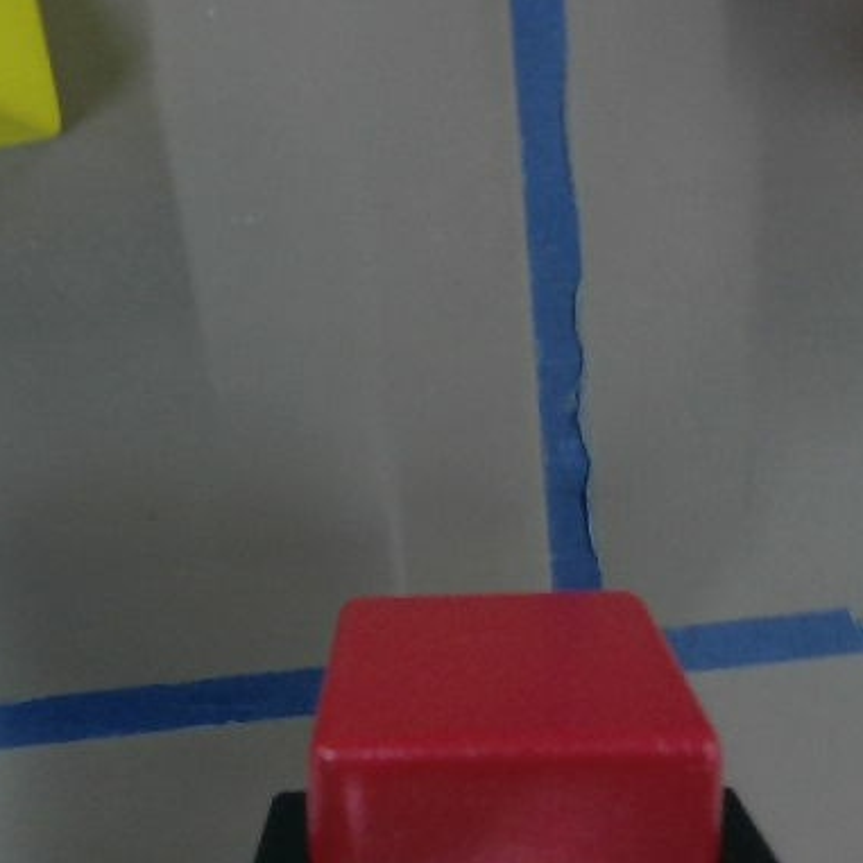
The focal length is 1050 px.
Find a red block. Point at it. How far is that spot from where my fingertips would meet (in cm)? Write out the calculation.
Where the fingertips would meet: at (499, 847), depth ≈ 16.0 cm
Red block: at (515, 796), depth ≈ 12.9 cm
Forward = object depth - fingertip depth = 12.9 - 16.0 = -3.1 cm
Right of the fingertips ≈ -0.1 cm
Down from the fingertips ≈ -1.7 cm
Total distance = sqrt(forward^2 + right^2 + down^2) = sqrt((-3.1)^2 + (-0.1)^2 + (-1.7)^2) = 3.5 cm
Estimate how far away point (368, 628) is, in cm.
16.6
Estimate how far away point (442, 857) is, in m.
0.131
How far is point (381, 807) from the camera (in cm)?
12.9
